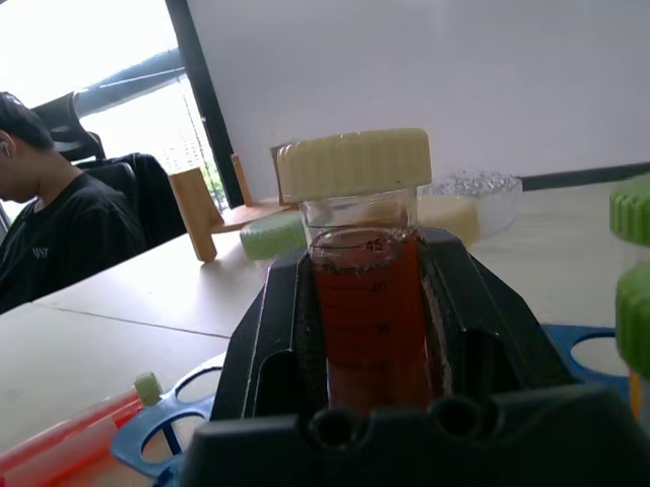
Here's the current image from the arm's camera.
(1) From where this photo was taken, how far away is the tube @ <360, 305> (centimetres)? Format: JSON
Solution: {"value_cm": 8.3}
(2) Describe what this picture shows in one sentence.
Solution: A black gripper holds a clear tube of reddish-brown liquid with a pale yellow cap above a light-colored table, with other capped containers and blue racks around it and a person in a black shirt sitting at the left.
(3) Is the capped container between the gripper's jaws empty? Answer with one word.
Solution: No
